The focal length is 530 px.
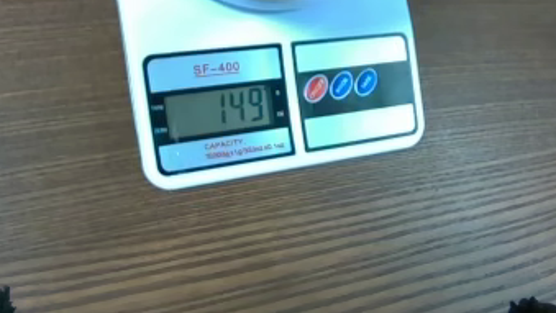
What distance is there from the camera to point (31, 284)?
0.235 m

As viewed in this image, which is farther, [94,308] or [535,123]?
[535,123]

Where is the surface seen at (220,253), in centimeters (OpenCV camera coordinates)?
(-2.8, 4.7, 26.4)

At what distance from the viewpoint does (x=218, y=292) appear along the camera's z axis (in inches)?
10.30

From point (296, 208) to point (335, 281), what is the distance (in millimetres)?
43

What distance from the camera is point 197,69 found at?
0.812 ft

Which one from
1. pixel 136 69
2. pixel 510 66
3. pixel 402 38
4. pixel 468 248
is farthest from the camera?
pixel 510 66

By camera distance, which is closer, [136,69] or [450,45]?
[136,69]

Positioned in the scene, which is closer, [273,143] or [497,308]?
[273,143]

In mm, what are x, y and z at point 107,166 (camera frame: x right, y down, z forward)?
(-80, 4, 251)

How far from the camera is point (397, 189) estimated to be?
11.77 inches

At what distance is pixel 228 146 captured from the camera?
25.4 cm

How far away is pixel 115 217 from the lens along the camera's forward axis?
24.9 centimetres

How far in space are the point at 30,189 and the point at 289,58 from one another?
13.5 cm

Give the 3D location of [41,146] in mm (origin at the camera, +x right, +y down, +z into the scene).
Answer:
(-108, -5, 242)

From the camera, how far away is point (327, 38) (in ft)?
0.884

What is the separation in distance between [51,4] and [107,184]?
0.295 feet

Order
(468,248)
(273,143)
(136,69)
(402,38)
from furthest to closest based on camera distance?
(468,248) → (402,38) → (273,143) → (136,69)

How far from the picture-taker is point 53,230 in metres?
0.240

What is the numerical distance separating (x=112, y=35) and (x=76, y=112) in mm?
42

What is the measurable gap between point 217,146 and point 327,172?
2.59 inches

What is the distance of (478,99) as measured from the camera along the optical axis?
0.323 meters

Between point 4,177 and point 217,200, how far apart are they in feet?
0.319
